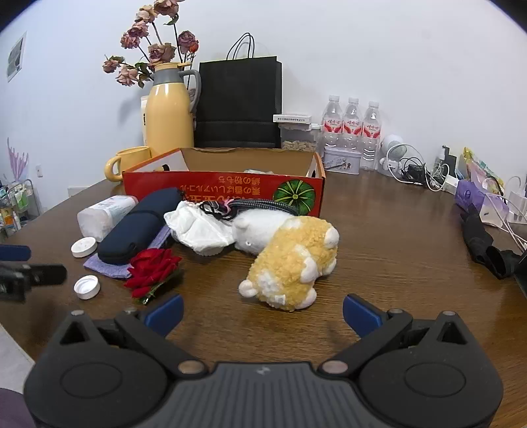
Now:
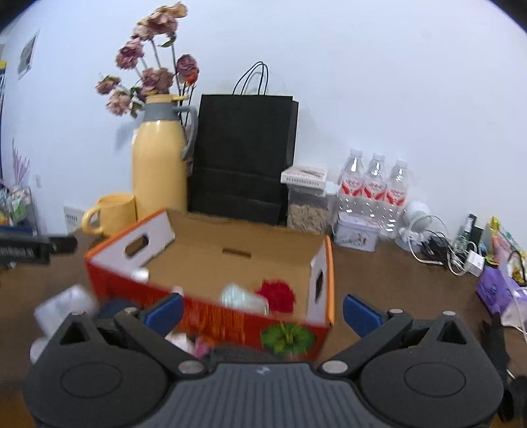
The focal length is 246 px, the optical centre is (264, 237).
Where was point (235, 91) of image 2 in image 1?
[227, 58]
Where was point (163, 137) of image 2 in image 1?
[172, 96]
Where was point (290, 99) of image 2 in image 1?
[274, 59]
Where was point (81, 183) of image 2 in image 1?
[85, 162]
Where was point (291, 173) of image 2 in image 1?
[281, 115]
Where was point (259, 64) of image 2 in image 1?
[246, 35]
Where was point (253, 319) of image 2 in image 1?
[266, 180]
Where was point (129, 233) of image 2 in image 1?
[153, 161]
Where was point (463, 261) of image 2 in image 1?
[441, 183]
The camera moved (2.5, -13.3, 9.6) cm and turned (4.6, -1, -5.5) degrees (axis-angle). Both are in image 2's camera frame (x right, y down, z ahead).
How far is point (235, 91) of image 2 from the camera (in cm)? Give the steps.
Same point in image 1: (227, 58)
Lens distortion: too large to triangulate
Depth ≈ 62.3 cm
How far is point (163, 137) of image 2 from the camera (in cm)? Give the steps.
Same point in image 1: (172, 96)
Lens distortion: too large to triangulate
Depth ≈ 48.0 cm
